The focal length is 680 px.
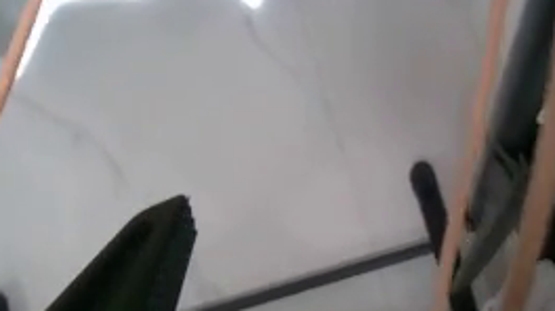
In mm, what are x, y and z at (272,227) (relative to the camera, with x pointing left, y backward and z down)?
(3, -1088, 114)

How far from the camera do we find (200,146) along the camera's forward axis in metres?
1.139

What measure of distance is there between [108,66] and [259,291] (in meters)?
0.443

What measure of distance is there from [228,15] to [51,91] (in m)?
0.311

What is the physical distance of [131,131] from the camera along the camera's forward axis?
3.826 feet

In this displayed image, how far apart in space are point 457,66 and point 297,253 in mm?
391

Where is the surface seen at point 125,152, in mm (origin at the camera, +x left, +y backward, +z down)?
(235, -1161, -2)

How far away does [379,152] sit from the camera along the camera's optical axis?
3.543 feet

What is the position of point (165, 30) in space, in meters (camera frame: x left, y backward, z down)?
(0.173, -1.186, -0.199)

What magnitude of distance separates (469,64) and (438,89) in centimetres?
6.6

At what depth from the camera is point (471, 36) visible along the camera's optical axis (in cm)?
109.1

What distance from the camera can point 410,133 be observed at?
42.37 inches

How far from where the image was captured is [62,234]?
1.153 m

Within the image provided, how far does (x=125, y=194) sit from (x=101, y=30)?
0.893 ft

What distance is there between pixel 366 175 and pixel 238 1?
0.355 m

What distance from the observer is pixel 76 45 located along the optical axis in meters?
1.208

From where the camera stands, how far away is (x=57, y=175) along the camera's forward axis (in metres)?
1.175

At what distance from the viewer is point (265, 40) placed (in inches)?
45.38
